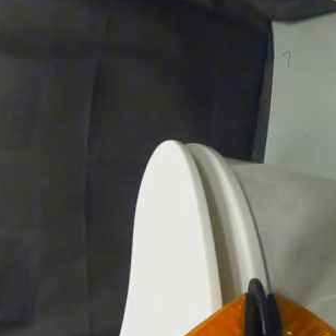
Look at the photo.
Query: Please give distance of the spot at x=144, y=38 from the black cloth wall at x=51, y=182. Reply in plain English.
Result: Approximately 56.8 centimetres.
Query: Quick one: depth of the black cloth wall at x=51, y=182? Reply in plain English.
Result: Looks like 105.2 centimetres.
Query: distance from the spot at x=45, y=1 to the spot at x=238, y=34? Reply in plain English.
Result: I get 65.9 centimetres.
